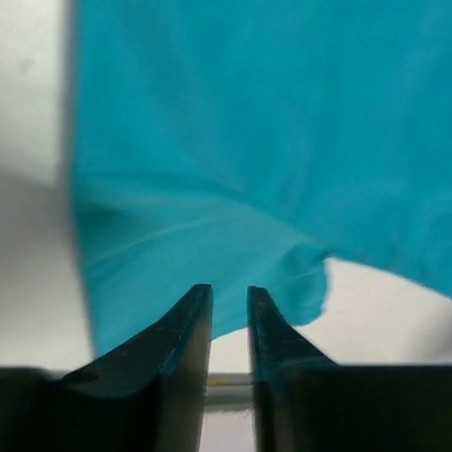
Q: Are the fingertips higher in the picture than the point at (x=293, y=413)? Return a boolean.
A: true
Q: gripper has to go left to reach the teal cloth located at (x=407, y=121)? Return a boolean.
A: false
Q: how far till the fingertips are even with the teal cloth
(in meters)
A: approx. 0.132 meters
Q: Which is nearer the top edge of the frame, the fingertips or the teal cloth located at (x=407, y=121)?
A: the teal cloth located at (x=407, y=121)
